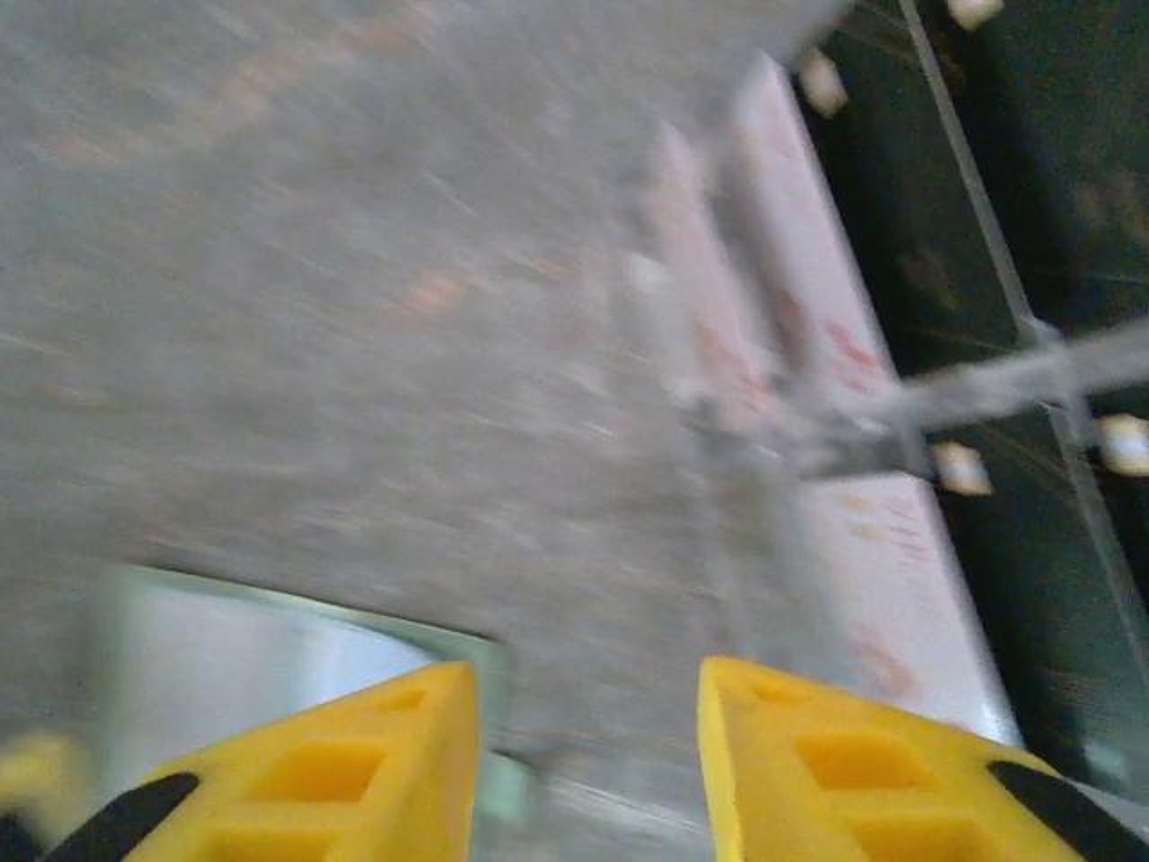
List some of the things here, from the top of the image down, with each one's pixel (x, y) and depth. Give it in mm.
black panel: [1051, 97], 133 mm
black panel: [900, 194], 153 mm
white cardboard box: [726, 327], 226 mm
white cardboard box: [835, 349], 179 mm
white cardboard box: [900, 595], 180 mm
metal rack: [1061, 606], 144 mm
black panel: [1067, 649], 145 mm

